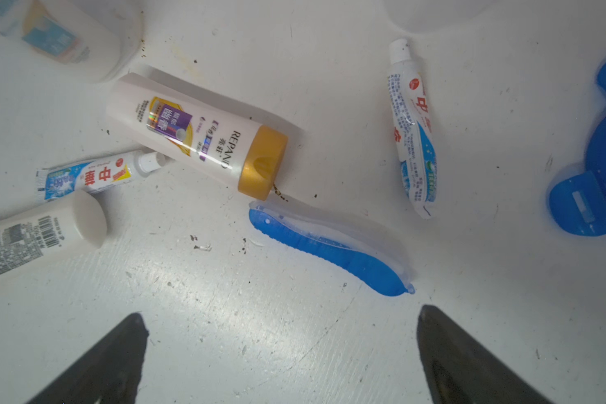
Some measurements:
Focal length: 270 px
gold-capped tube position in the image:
(191,138)
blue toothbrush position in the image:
(327,248)
